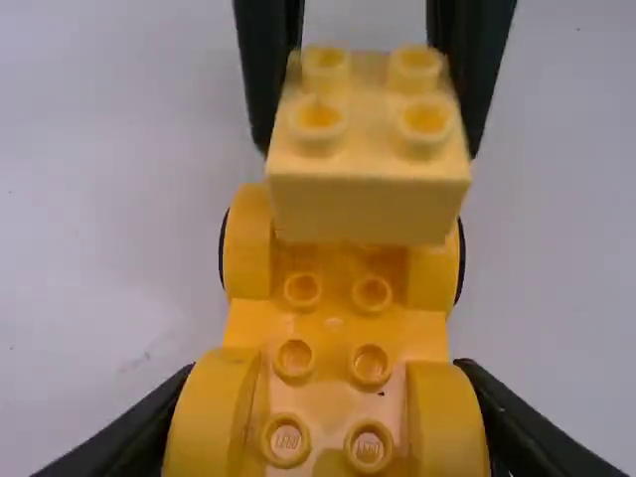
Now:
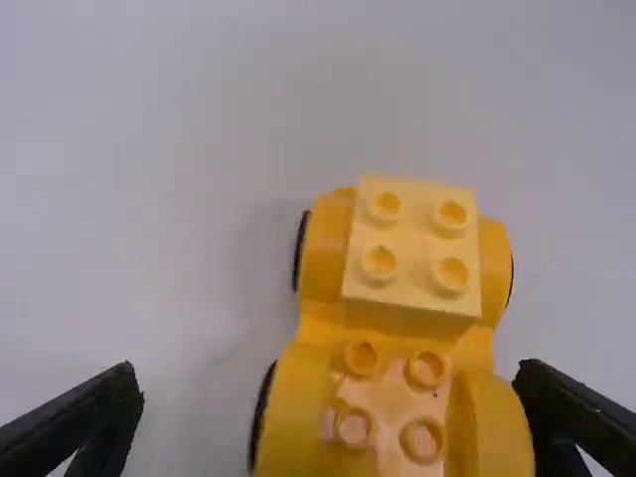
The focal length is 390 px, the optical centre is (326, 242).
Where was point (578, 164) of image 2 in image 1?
[523, 132]
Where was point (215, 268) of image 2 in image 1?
[133, 275]
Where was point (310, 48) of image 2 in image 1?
hidden
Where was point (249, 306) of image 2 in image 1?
[169, 311]
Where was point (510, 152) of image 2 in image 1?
hidden
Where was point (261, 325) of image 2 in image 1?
[181, 330]
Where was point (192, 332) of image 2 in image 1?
[105, 344]
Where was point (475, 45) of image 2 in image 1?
[413, 25]
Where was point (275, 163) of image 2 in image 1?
[202, 160]
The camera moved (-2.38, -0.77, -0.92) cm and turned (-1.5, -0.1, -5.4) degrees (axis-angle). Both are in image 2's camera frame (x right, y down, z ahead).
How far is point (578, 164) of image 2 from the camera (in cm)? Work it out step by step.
Match in image 1: (523, 132)
Lens distortion: small
Corrected for the turn = (523, 132) rotated by (1.5, 0.1, 5.4) degrees = (535, 140)
Disparity in x = 535 - 578 = -43 px
Pixels from centre = 535 - 326 = 209 px
Depth = (focal length * move right - pixels from centre * move ahead) / disparity = (390 * (-2.38) - 209 * (-0.92)) / (-43) = (-928.2 - (-192.28)) / (-43) = -735.92 / (-43) = 17.1 cm
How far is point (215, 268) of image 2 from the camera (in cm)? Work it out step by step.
Match in image 1: (133, 275)
Lens distortion: small
Corrected for the turn = (133, 275) rotated by (1.5, 0.1, 5.4) degrees = (132, 247)
Disparity in x = 132 - 215 = -83 px
Pixels from centre = 132 - 326 = -194 px
Depth = (focal length * move right - pixels from centre * move ahead) / disparity = (390 * (-2.38) - (-194) * (-0.92)) / (-83) = (-928.2 - 178.48) / (-83) = -1106.68 / (-83) = 13.3 cm
